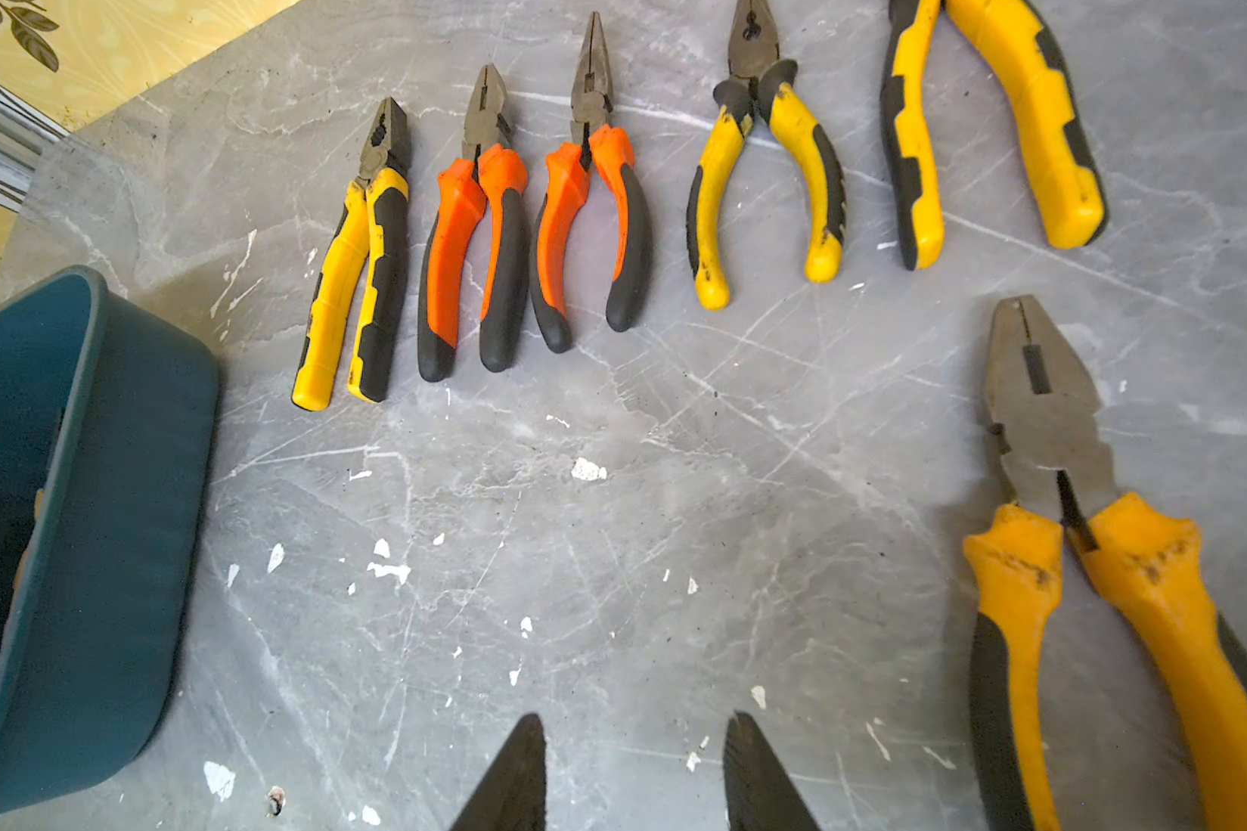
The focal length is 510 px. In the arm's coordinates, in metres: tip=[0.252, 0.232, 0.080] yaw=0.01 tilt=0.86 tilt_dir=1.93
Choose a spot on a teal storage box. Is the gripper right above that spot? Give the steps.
Teal storage box: pixel (57, 636)
Going straight down, the gripper lands at: (715, 702)
Offset right in the image ~ -0.238 m
Offset up in the image ~ 0.016 m
Image right, in the arm's axes = (cos(yaw), sin(yaw)) = (cos(0.01), sin(0.01)) = (1.000, 0.010)
Image up, in the arm's axes = (-sin(yaw), cos(yaw)) = (-0.010, 1.000)
Move = offset right * image right + offset up * image up = -0.238 * (1.000, 0.010) + 0.016 * (-0.010, 1.000) = (-0.238, 0.014) m
Goal = tip + move = (0.252, 0.232) + (-0.238, 0.014) = (0.014, 0.246) m
Distance to move = sqrt((-0.238)**2 + 0.014**2) = 0.238 m
Lined up (within 0.02 m)? 0.238 >= 0.02, so no
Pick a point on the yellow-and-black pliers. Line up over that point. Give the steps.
Yellow-and-black pliers: pixel (762, 75)
Going straight down, the gripper lands at: (715, 702)
Offset right in the image ~ 0.033 m
Offset up in the image ~ 0.221 m
Image right, in the arm's axes = (cos(yaw), sin(yaw)) = (cos(0.01), sin(0.01)) = (1.000, 0.010)
Image up, in the arm's axes = (-sin(yaw), cos(yaw)) = (-0.010, 1.000)
Move = offset right * image right + offset up * image up = 0.033 * (1.000, 0.010) + 0.221 * (-0.010, 1.000) = (0.031, 0.221) m
Goal = tip + move = (0.252, 0.232) + (0.031, 0.221) = (0.283, 0.453) m
Distance to move = sqrt(0.031**2 + 0.221**2) = 0.223 m
Lined up before moving (within 0.02 m)? 0.223 >= 0.02, so no
